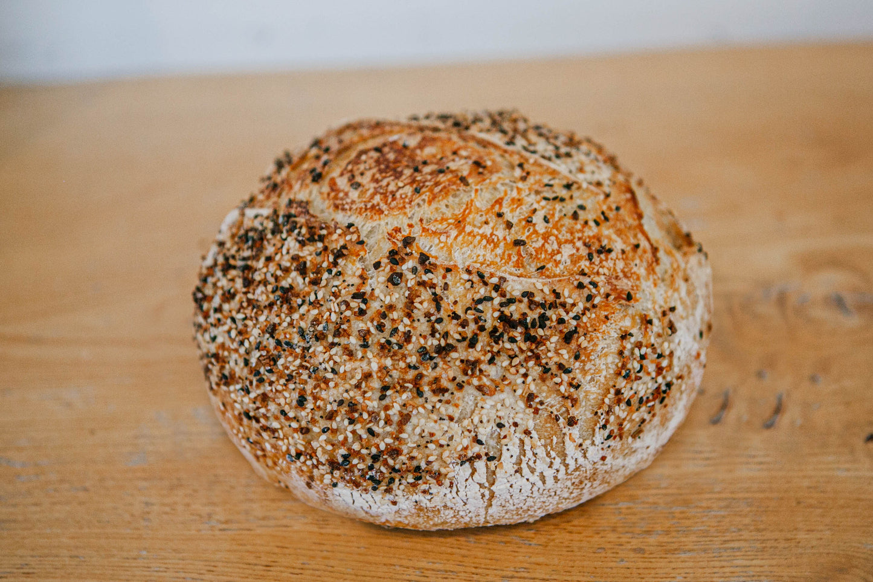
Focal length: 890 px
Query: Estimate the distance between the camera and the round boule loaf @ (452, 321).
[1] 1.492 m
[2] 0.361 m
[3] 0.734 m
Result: 2
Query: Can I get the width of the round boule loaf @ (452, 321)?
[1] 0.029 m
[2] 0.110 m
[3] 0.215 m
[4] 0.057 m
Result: 3
